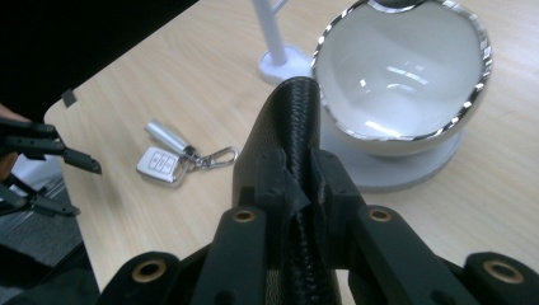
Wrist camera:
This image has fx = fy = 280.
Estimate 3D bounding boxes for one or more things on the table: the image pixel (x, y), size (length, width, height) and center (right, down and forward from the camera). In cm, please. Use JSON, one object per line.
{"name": "silver car key", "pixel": [160, 165], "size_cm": [5.9, 3.8, 1.8], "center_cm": [-12.4, 1.9, 32.8]}

